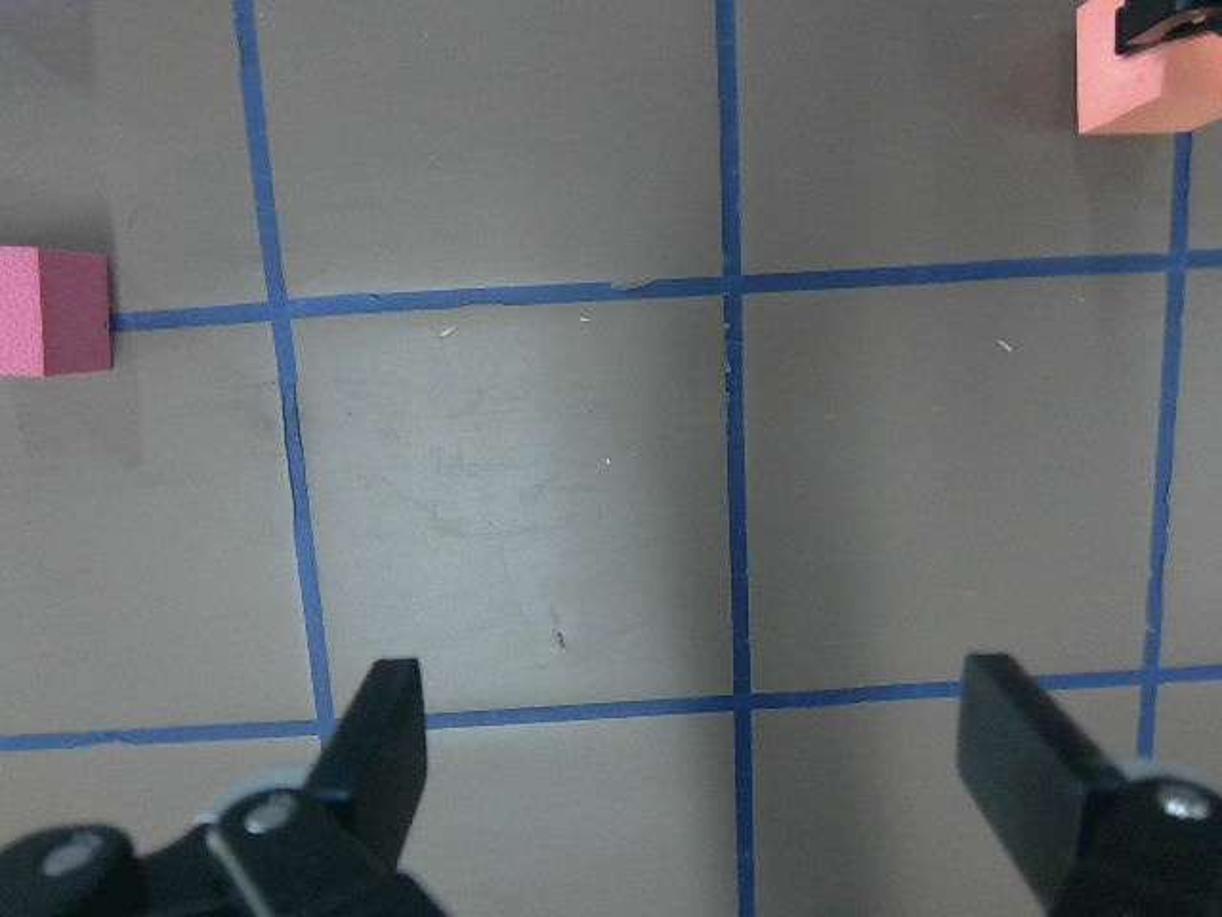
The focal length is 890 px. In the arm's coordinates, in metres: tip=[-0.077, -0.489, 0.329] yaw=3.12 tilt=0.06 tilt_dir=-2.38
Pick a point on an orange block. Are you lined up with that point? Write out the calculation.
Orange block: pixel (1159, 90)
Where the gripper would land: (634, 428)
Error right in the picture ≈ 0.235 m
Error up in the picture ≈ 0.157 m
Picture right, in the arm's axes = (cos(yaw), sin(yaw)) = (cos(3.12), sin(3.12)) = (-1.000, 0.022)
Picture up, in the arm's axes = (-sin(yaw), cos(yaw)) = (-0.022, -1.000)
Move = error right × picture right + error up × picture up = 0.235 × (-1.000, 0.022) + 0.157 × (-0.022, -1.000) = (-0.238, -0.152) m
Target = tip + move = (-0.077, -0.489) + (-0.238, -0.152) = (-0.315, -0.641) m
Distance to move = √((-0.238)² + (-0.152)²) = 0.282 m
Lined up (within 0.02 m)? 0.282 ≥ 0.02, so no
